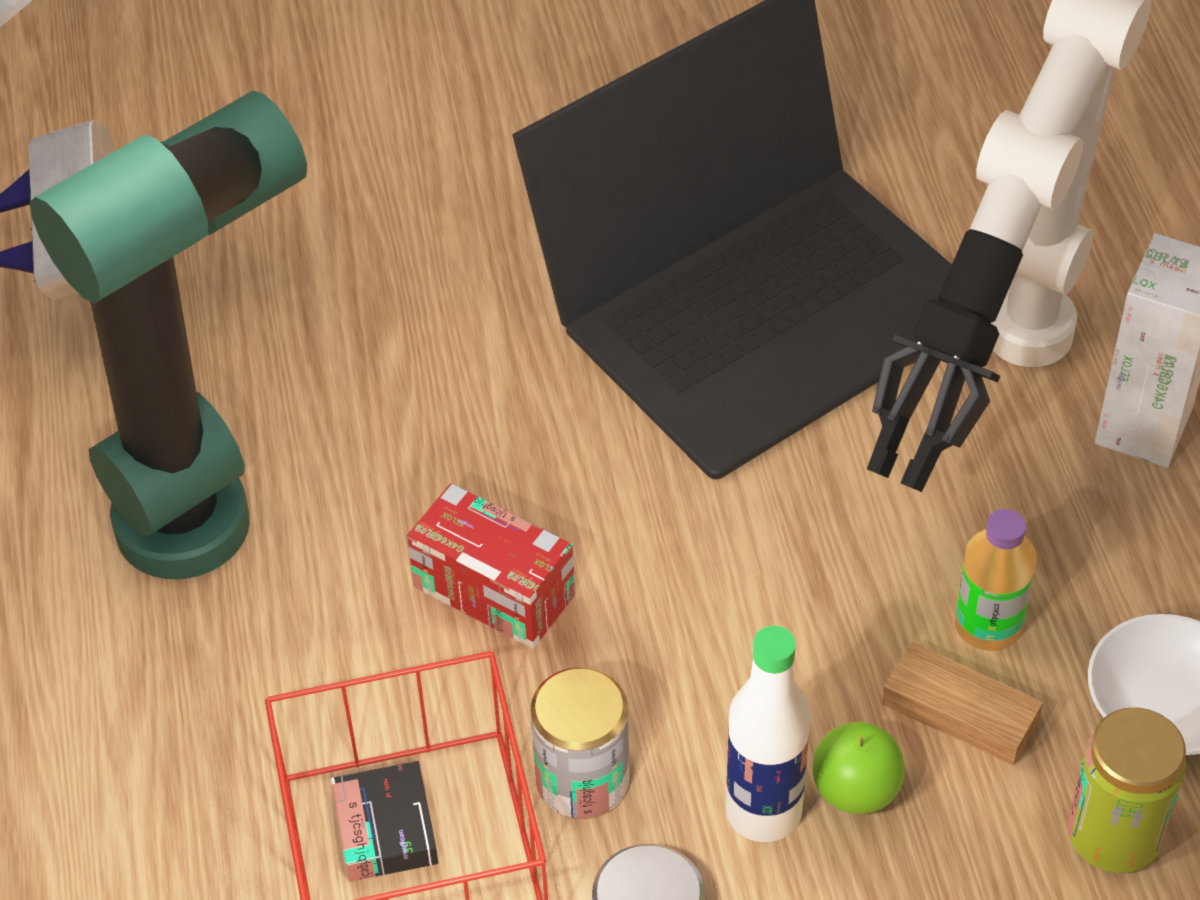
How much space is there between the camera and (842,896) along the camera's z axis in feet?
6.229

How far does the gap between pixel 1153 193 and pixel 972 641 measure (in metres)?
0.557

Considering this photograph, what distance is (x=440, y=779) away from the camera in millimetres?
1970

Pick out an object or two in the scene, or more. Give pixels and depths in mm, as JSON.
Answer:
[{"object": "box", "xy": [384, 821], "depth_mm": 1917}, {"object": "block", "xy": [962, 703], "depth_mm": 1974}]

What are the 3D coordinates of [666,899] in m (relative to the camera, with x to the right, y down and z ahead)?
(0.050, 0.336, 1.861)

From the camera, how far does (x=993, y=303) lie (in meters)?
1.989

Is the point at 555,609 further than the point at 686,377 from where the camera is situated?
No

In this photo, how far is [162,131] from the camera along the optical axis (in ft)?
7.980

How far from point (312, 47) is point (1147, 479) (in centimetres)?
94.6

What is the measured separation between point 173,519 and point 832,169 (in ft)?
2.389

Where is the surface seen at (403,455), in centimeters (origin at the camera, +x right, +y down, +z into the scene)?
(-17.2, 0.5, 217.4)

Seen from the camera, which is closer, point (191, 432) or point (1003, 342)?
point (191, 432)

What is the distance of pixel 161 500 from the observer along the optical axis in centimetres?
201.6

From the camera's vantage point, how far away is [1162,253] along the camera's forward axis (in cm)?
204.0

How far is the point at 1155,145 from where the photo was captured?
2394mm

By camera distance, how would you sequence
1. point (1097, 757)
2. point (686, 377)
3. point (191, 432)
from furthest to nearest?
point (686, 377), point (191, 432), point (1097, 757)

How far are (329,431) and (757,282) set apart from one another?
415 mm

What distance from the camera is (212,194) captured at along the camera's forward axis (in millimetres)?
1929
